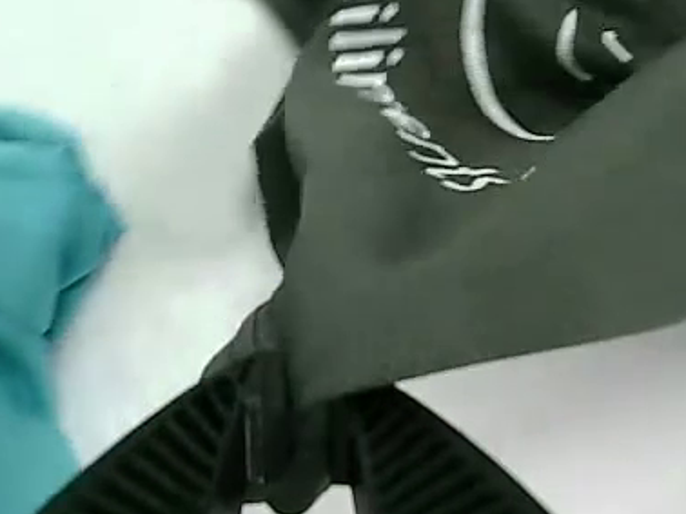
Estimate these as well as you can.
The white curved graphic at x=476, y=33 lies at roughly 9.0 inches from the camera.
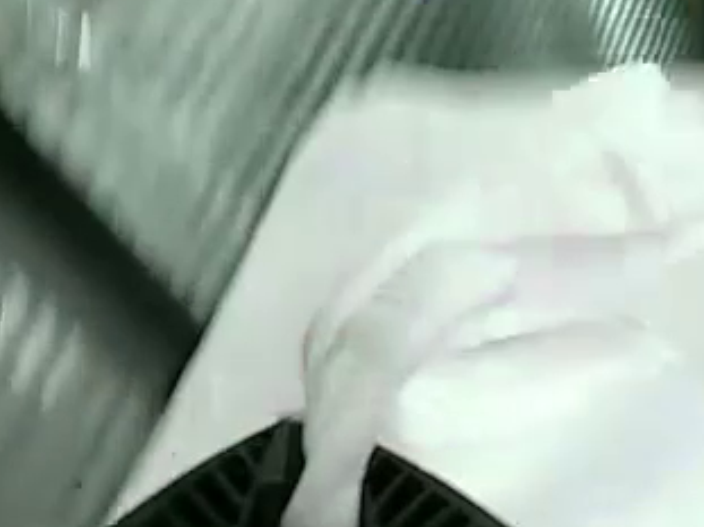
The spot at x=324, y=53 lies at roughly 28.7 inches from the camera.
